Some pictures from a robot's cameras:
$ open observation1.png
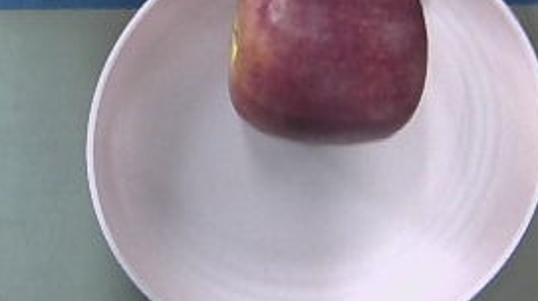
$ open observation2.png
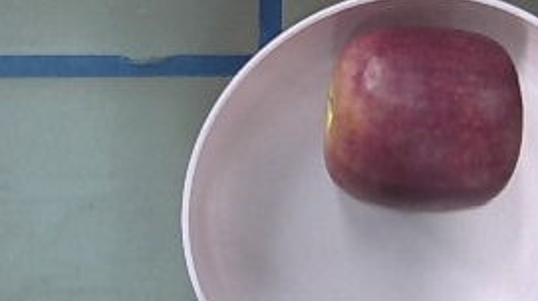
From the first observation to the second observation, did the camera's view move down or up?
up
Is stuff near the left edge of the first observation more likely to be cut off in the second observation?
no
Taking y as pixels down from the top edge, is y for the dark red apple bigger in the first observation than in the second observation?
no
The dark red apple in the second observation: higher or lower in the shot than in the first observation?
lower
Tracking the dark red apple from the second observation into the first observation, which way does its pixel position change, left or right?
left
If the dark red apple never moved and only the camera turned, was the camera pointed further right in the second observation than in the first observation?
no
